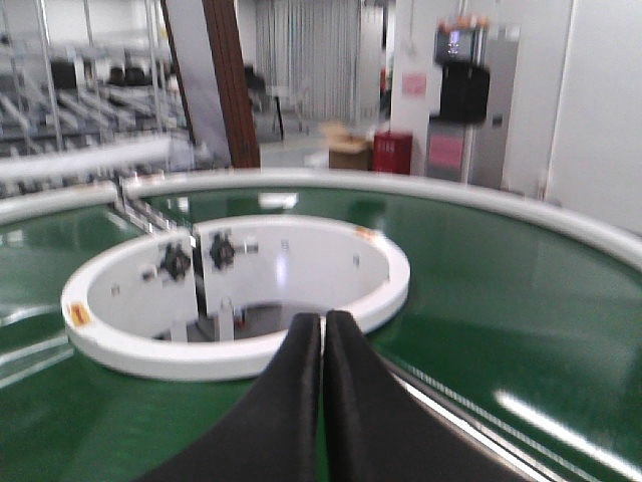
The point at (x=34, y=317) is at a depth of 85 centimeters.
